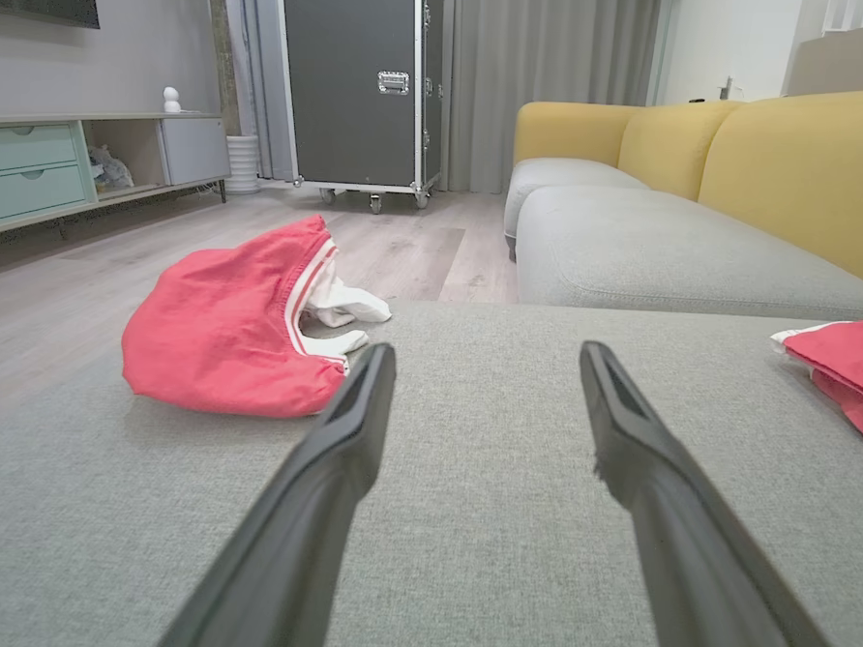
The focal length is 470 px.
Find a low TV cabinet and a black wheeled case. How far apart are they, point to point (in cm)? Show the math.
Low TV cabinet: pixel (12, 168), depth ≈ 153.0 cm
Black wheeled case: pixel (359, 71), depth ≈ 245.1 cm
Gap across the image ≈ 123.8 cm
Depth gap = 245.1 − 153.0 = 92.1 cm
Distance = √(gap across the image² + depth gap²) = √(123.8² + 92.1²) = 154.3 cm
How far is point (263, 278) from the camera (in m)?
0.386
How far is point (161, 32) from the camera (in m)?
2.583
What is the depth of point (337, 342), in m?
0.379
